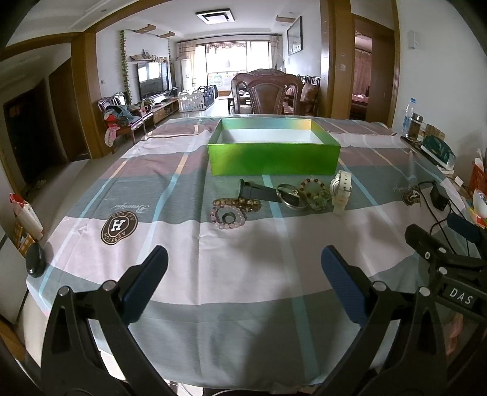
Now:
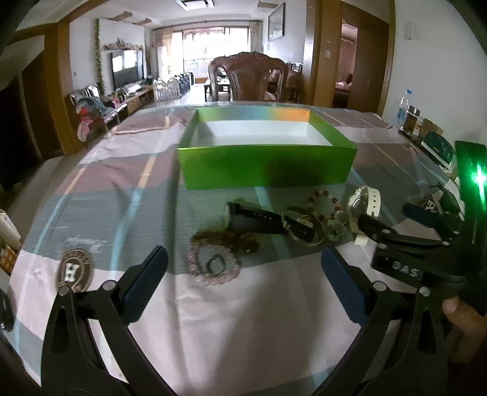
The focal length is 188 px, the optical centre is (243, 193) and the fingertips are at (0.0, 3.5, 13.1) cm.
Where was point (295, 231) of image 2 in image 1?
[286, 199]
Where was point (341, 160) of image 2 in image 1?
[329, 155]
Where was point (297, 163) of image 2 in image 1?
[296, 158]
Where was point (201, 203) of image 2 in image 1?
[223, 184]
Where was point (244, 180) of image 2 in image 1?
[255, 170]
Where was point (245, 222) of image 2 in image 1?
[251, 192]
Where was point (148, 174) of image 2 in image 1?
[182, 165]
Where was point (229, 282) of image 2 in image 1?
[237, 228]
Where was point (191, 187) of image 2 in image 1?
[216, 174]
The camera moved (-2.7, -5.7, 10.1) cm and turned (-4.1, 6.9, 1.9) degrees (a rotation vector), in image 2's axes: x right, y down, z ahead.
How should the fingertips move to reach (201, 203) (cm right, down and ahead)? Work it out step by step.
Same point in image 1: (223, 184)
Lens distortion: small
Without the rotation = (223, 184) rotated by (4.1, -6.9, -1.9) degrees = (199, 171)
Parallax in y = 171 - 203 = -32 px
Pixels from centre = 171 - 193 = -22 px
Depth = (focal length * move down - pixels from centre * move ahead) / parallax = (188 * (-5.7) - (-22) * 10.1) / (-32) = (-1071.6 - (-222.2)) / (-32) = -849.4 / (-32) = 26.5 cm
Right of the camera = (x - centre x) * depth / focal length = (201 - 243) * 26.5 / 188 = -5.9 cm
Down from the camera = (y - centre y) * depth / focal length = (203 - 193) * 26.5 / 188 = 1.4 cm
From the fingertips = (right, down, depth) - fingertips = (-5.9, 1.4, 26.5) - (0.0, 3.5, 13.1) = (-5.9, -2.1, 13.4) cm
Between the fingers? no
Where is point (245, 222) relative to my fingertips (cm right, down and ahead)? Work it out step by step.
Same point in image 1: (251, 192)
Lens distortion: small
Without the rotation = (251, 192) rotated by (4.1, -6.9, -1.9) degrees = (228, 179)
Parallax in y = 179 - 222 = -43 px
Pixels from centre = 179 - 193 = -14 px
Depth = (focal length * move down - pixels from centre * move ahead) / parallax = (188 * (-5.7) - (-14) * 10.1) / (-43) = (-1071.6 - (-141.4)) / (-43) = -930.2 / (-43) = 21.6 cm
Right of the camera: about 0.2 cm
Down from the camera: about 3.5 cm
From the fingertips = (right, down, depth) - fingertips = (0.2, 3.5, 21.6) - (0.0, 3.5, 13.1) = (0.2, 0.0, 8.5) cm
Between the fingers? no
